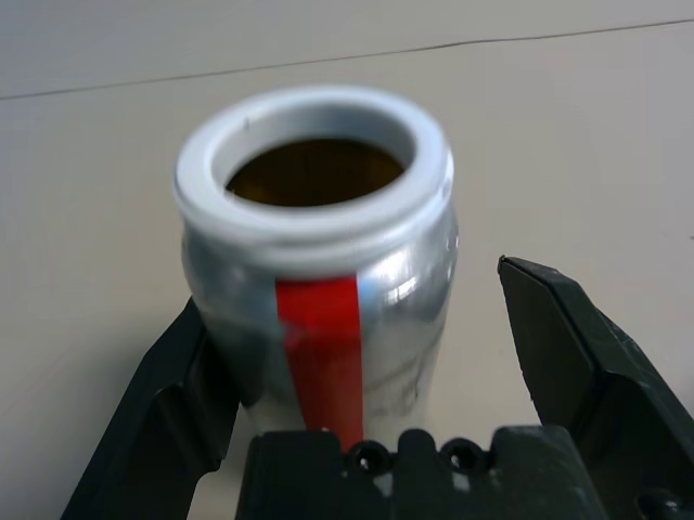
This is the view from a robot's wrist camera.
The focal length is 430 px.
> Depth to the spot at pixel (580, 345), please.
3 inches
> Can you tell me whether the spot at pixel (102, 466) or the spot at pixel (181, 347) is closer to the camera?
The spot at pixel (102, 466)
> how about the spot at pixel (190, 430), is it farther than 2 inches from the camera
(yes/no)
Yes
> Estimate the camera's range to the spot at pixel (596, 425).
3 inches
